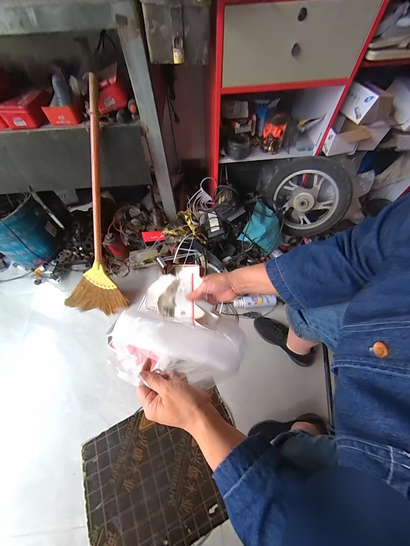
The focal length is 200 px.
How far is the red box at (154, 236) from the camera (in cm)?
98.8
